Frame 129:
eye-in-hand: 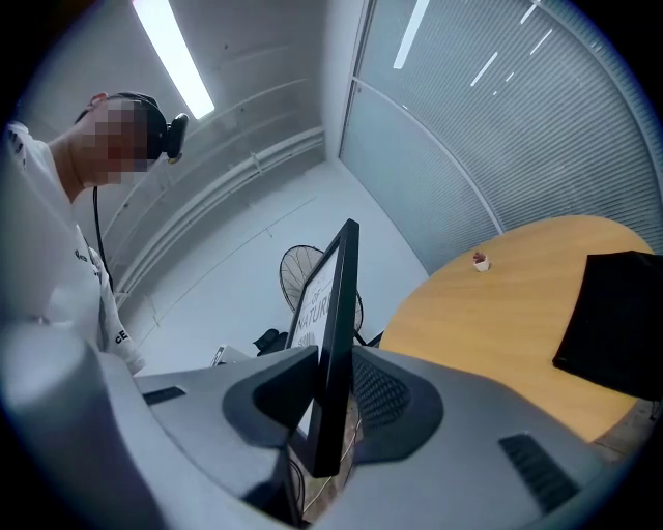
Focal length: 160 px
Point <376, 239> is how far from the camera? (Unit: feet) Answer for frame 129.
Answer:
about 6.6 feet
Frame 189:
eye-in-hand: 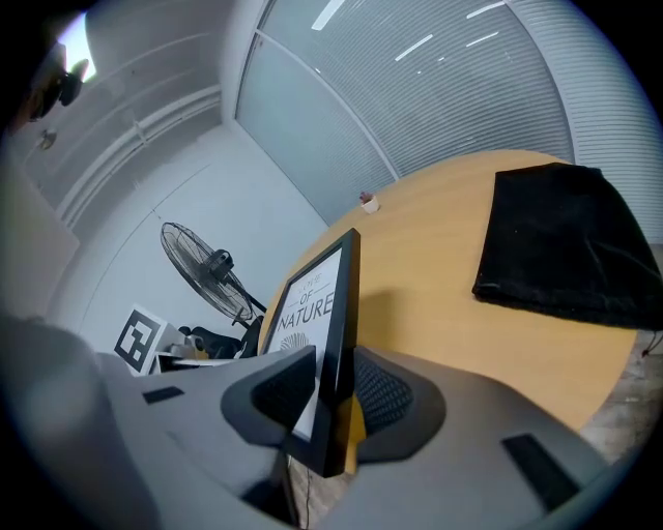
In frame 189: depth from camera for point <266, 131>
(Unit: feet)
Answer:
about 4.2 feet
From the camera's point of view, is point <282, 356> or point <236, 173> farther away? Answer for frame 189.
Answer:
point <236, 173>
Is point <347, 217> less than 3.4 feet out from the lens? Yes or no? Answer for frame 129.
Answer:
no
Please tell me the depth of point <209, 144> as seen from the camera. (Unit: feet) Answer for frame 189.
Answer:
about 4.4 feet
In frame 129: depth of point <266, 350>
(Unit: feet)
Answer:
about 5.4 feet
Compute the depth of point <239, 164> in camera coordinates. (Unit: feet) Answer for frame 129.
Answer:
about 5.0 feet
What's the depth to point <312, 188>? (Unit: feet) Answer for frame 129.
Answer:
about 7.1 feet
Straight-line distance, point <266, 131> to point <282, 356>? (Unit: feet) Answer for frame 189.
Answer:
about 6.7 feet
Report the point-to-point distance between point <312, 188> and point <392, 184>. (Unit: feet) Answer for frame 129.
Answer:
about 3.9 feet
